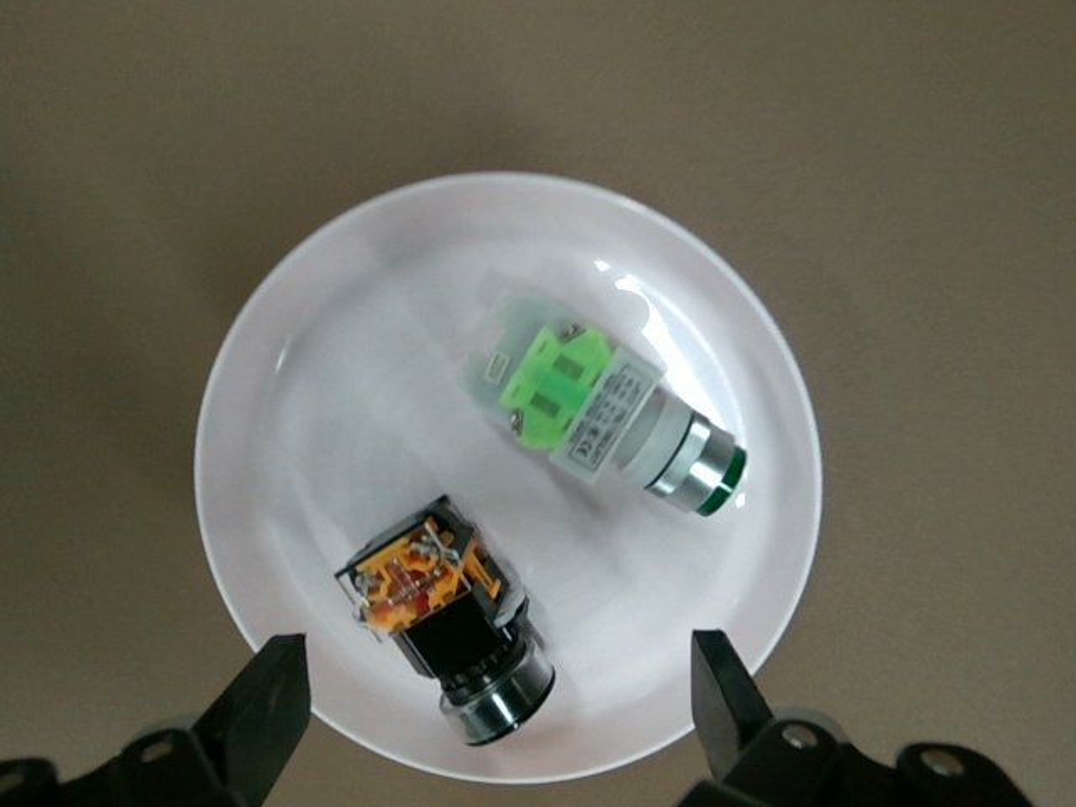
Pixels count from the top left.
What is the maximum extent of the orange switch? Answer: ~68 mm
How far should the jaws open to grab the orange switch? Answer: ~40 mm
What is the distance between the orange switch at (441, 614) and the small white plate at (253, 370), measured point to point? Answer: ~91 mm
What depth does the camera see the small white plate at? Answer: ~194 mm
